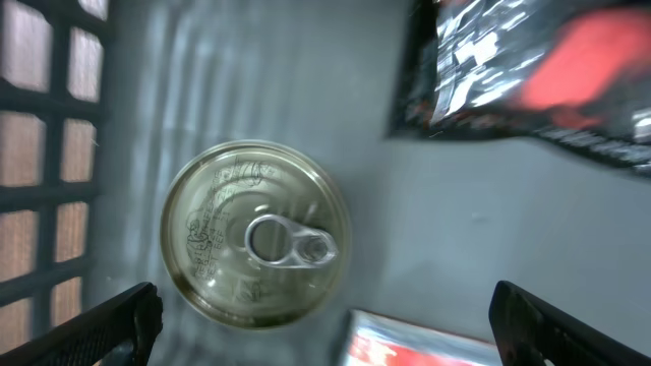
<question>Quick one: is the round metal can under 200 millimetres wide? (Y/N)</question>
<answer>Y</answer>
<question>Say the depth of the round metal can. Spell it out.</question>
<answer>One hundred sixty-three millimetres</answer>
